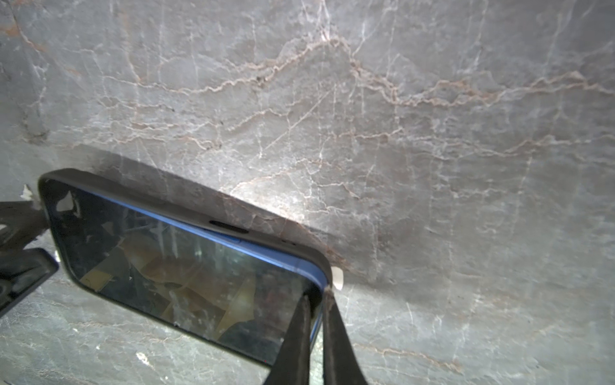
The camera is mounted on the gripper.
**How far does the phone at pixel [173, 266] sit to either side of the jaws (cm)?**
7.1 left

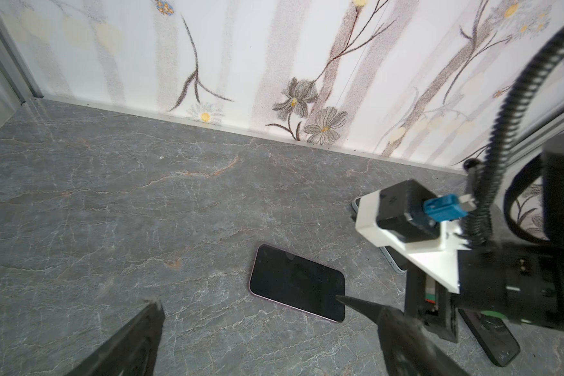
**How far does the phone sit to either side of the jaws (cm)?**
4.4 right

